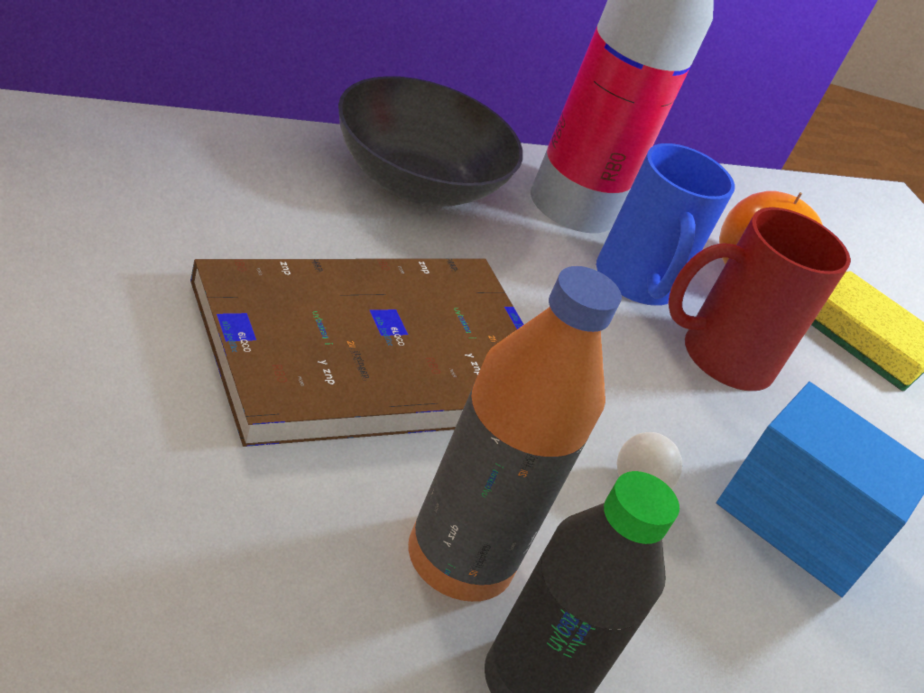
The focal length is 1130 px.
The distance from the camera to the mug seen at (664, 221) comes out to 81.7cm.
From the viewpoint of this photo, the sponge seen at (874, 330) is 88.1cm away.
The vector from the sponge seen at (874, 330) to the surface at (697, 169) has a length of 18.9cm.
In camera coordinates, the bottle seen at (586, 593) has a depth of 49.7cm.
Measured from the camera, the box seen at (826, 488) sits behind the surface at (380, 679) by 11.5cm.
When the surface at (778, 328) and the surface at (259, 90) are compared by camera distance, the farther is the surface at (259, 90).
